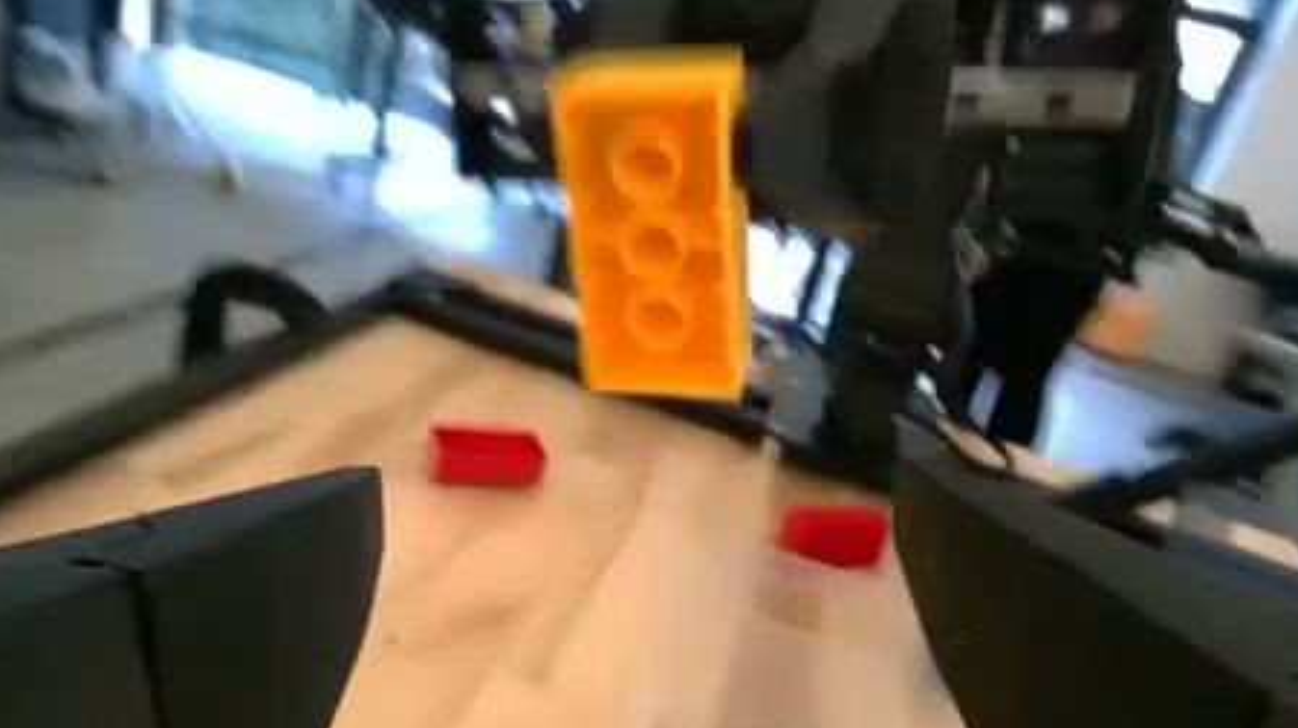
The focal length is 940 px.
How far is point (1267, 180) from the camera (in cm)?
357.5
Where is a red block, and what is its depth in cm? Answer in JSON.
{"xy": [481, 457], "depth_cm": 53.2}
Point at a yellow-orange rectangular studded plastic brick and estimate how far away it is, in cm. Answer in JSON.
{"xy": [643, 105], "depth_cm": 17.2}
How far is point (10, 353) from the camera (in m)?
2.232
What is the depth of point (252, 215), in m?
3.604
